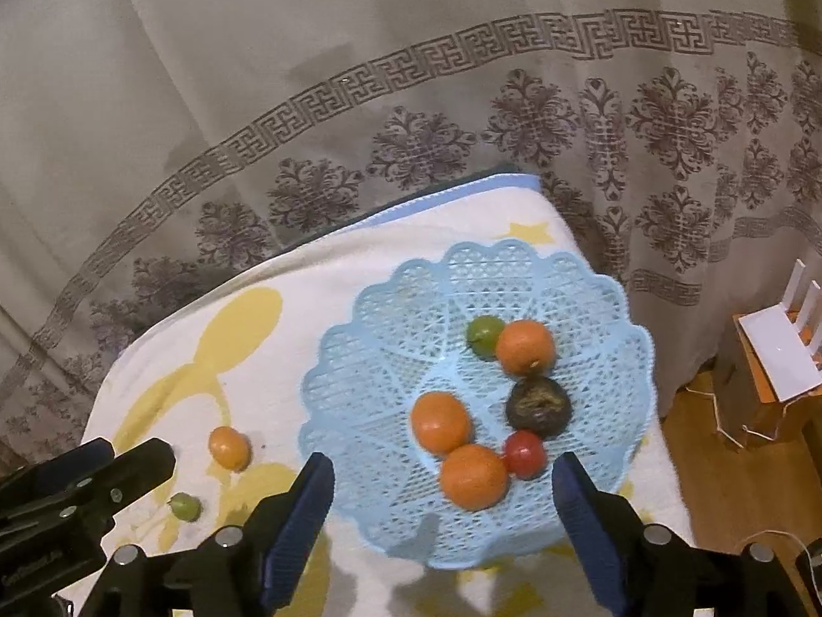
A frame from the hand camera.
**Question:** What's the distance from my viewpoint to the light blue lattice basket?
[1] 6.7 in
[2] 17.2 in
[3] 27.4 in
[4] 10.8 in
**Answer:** 4

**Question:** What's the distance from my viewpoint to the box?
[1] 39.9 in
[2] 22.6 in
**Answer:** 2

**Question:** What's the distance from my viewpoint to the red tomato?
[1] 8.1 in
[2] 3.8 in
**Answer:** 1

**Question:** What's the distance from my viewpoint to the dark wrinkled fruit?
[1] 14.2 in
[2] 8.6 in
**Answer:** 2

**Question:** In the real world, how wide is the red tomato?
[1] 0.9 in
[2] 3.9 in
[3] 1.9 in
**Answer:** 1

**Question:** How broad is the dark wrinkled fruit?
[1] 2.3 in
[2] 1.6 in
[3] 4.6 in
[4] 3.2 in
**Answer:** 2

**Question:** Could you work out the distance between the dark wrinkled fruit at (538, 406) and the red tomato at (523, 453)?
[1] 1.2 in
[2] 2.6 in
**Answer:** 1

